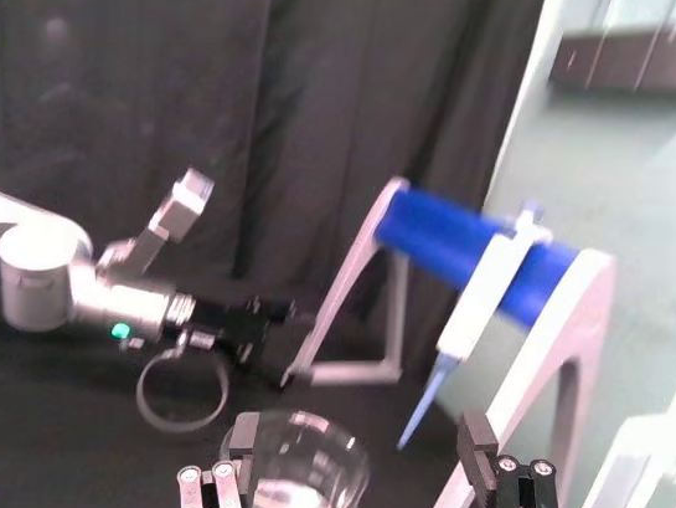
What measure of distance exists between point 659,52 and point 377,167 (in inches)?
18.46

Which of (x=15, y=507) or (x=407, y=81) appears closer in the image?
(x=15, y=507)

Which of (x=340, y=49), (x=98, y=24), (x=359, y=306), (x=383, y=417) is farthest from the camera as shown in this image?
(x=359, y=306)

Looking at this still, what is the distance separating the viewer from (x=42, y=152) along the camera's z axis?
76.4cm

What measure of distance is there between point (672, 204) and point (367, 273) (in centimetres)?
54.7

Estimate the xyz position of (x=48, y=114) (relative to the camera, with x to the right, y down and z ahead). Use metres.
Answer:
(-0.451, -0.217, 0.750)

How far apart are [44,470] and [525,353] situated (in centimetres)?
40.4

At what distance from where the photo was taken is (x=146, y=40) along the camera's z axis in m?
0.76

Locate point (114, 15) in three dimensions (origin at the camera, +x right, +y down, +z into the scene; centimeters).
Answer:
(-33.8, -36.0, 73.2)

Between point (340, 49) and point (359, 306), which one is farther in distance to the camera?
point (359, 306)

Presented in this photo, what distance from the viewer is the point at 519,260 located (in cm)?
40.1

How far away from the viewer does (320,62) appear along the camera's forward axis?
0.86 metres

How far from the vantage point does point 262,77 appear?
83.7cm

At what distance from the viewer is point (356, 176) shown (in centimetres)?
95.1

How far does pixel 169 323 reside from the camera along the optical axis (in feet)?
1.48

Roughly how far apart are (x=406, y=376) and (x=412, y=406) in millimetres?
78

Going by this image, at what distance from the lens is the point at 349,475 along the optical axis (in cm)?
32.6

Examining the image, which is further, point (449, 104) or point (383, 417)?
point (449, 104)

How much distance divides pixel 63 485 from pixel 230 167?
1.919 ft

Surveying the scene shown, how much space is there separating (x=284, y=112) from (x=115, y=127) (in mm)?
283

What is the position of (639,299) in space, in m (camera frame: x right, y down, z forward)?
(0.449, 0.069, 0.734)

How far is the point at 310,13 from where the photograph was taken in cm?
82.9

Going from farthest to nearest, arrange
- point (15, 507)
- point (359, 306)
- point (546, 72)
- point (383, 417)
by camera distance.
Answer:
point (359, 306), point (546, 72), point (383, 417), point (15, 507)
